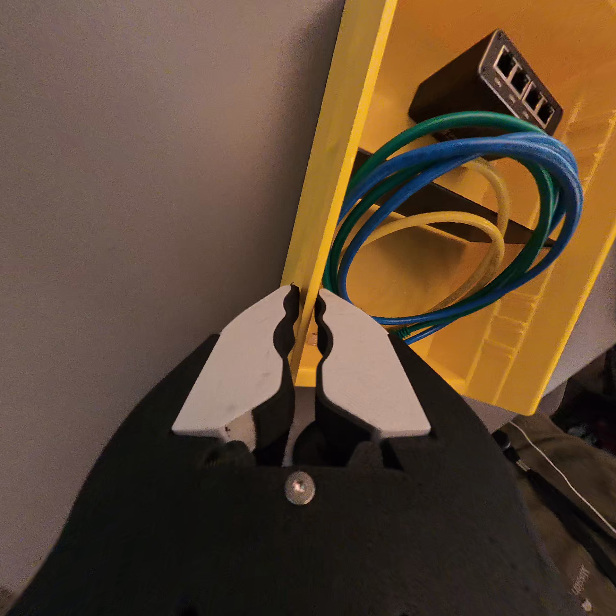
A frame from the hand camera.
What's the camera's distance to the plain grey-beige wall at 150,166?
16.7cm.

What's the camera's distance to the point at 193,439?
6.2cm.

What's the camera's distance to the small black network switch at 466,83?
16.0cm.

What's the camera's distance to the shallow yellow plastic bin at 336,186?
11.2cm.

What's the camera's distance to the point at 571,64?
19.9cm.

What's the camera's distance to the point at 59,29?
13.9cm.

